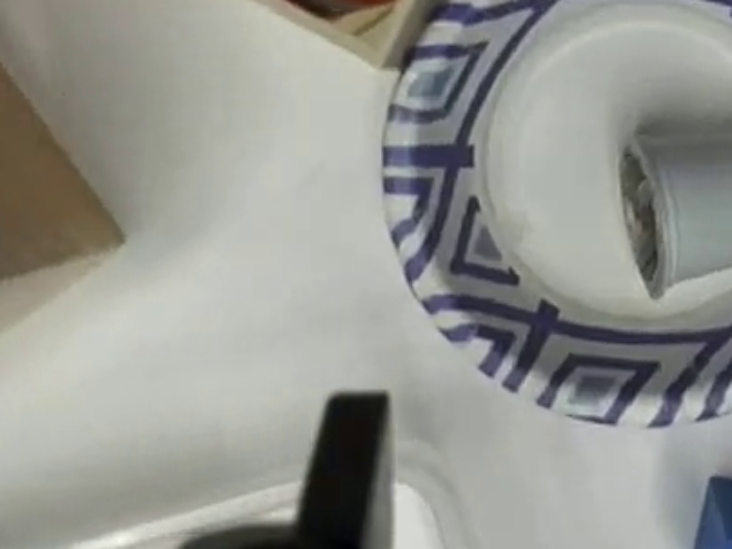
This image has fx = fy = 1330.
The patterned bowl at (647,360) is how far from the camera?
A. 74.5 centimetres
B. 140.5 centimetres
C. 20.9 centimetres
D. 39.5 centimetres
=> D
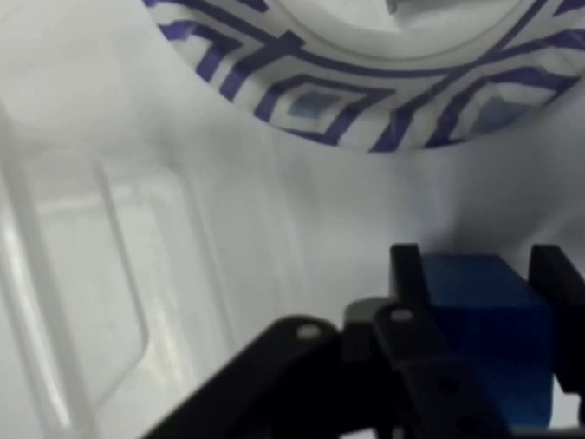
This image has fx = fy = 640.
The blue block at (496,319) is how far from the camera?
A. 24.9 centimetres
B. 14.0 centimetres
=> B
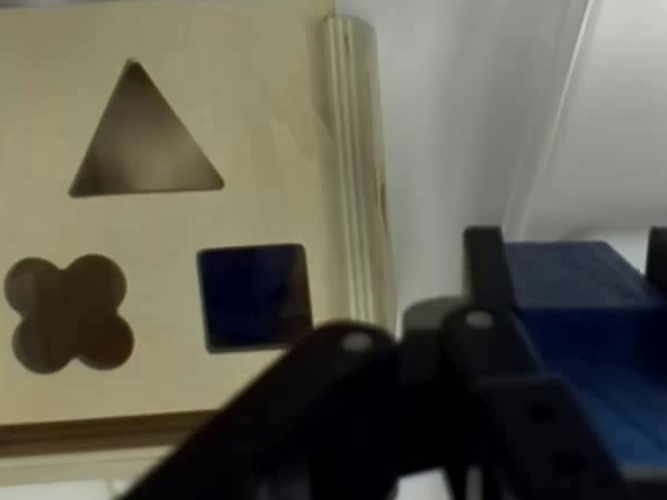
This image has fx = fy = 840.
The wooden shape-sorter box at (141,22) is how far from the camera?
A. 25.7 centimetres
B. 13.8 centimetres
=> A
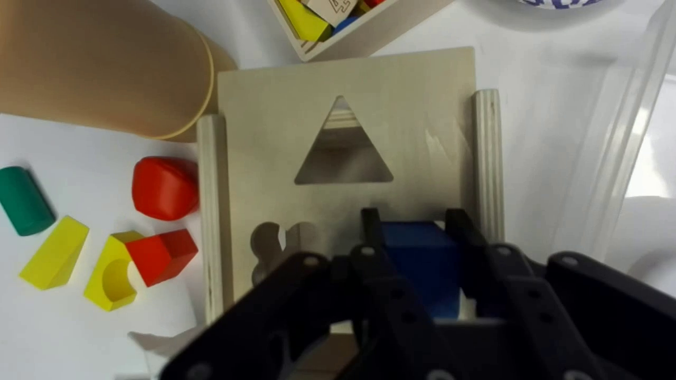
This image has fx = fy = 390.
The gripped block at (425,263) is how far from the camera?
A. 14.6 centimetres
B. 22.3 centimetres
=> A
